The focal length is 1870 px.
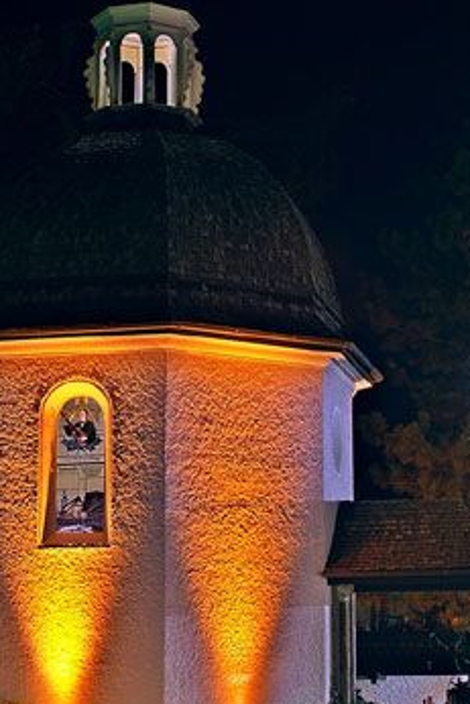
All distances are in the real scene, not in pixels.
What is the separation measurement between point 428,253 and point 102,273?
49.9 ft

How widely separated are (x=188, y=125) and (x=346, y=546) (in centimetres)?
726

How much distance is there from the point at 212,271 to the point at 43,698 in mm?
6390

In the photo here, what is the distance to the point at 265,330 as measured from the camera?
2601 centimetres

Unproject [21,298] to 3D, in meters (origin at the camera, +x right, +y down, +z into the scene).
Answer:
(-3.02, -0.76, 26.41)

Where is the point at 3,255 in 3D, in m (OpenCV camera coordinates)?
(-3.37, -1.40, 27.15)

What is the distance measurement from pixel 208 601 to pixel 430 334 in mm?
15384

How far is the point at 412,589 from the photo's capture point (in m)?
26.8

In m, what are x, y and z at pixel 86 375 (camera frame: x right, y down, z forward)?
(-2.05, 0.32, 25.82)

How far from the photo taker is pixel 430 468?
3780cm

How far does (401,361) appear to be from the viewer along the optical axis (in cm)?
4099

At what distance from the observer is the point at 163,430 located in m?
25.3

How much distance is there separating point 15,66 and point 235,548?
62.7 feet

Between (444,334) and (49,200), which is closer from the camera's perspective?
(49,200)

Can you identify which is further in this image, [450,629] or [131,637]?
[450,629]

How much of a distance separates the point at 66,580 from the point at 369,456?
15991 mm

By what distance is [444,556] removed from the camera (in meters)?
26.3

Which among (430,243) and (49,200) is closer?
(49,200)

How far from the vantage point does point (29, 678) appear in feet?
82.9

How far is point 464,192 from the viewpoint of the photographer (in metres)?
38.8

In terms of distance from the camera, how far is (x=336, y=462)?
91.5ft
